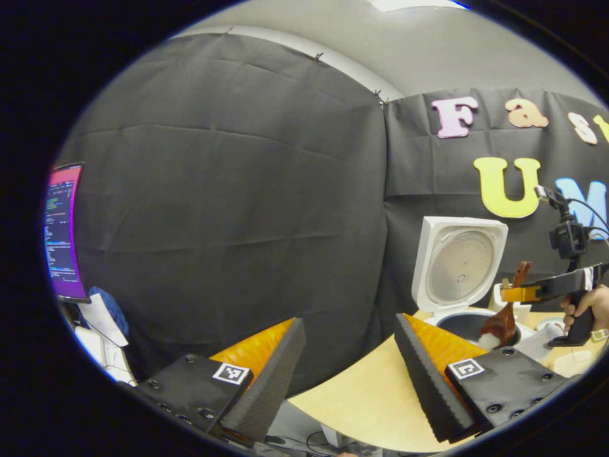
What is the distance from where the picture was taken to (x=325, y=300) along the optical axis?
0.899 metres

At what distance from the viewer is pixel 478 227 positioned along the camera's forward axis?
32.9 centimetres

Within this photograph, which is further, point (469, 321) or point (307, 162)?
point (307, 162)

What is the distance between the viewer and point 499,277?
0.578 m

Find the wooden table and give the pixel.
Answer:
(368, 393)

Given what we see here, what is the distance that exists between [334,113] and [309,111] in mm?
173

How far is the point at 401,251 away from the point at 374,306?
440 mm

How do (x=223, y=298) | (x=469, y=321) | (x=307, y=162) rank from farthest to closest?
(x=307, y=162), (x=223, y=298), (x=469, y=321)

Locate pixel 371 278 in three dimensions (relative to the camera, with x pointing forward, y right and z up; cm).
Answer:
(108.2, 37.7, -33.2)

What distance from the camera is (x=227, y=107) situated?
23.57 inches

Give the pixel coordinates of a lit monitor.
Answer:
[63,235]

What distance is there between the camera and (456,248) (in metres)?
0.360

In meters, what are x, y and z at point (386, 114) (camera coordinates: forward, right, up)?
(1.184, 0.556, 0.971)

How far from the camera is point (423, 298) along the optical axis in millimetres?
394

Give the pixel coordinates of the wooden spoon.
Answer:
(500, 324)

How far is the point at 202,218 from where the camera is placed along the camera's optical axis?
602mm

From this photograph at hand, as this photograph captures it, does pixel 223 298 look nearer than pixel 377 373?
No

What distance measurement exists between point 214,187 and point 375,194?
85.8cm

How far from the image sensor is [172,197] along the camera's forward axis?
54.0cm

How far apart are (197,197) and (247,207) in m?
0.185

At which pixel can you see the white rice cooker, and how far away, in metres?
[460,266], 0.372 metres
